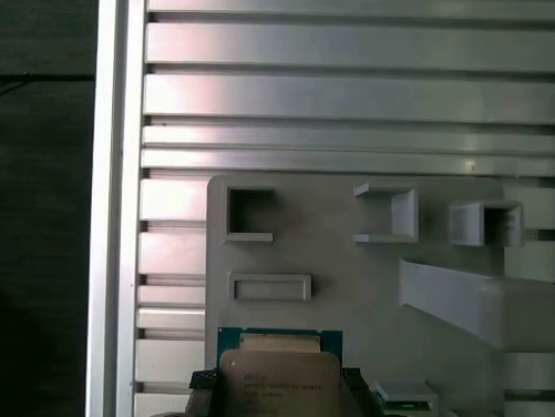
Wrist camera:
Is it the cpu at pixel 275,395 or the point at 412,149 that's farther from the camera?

The farther one is the point at 412,149.

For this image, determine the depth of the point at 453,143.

It's about 33.8 cm away.

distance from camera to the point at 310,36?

That's 33.6 cm.

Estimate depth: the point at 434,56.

34.0 cm.

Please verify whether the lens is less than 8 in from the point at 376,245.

No.

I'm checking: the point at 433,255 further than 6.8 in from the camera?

Yes.

